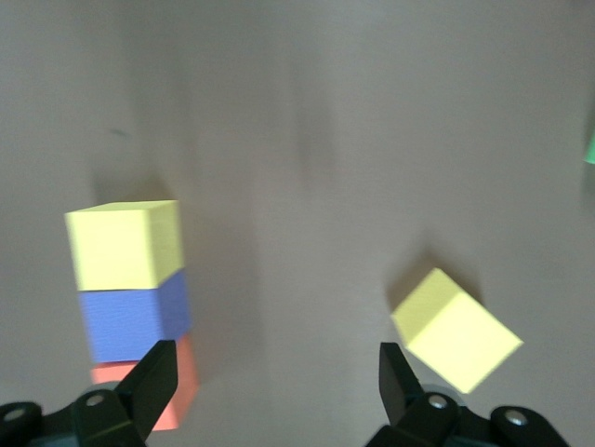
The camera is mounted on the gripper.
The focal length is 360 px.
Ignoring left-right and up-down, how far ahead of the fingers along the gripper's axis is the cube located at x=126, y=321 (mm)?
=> 112 mm
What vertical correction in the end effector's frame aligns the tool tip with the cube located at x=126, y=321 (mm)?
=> 21 mm down
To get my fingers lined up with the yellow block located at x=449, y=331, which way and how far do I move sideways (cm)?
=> 12 cm to the right
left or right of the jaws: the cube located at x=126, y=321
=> left
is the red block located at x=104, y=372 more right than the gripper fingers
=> no
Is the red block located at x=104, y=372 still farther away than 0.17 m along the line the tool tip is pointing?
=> no
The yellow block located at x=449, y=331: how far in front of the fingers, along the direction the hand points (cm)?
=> 10 cm
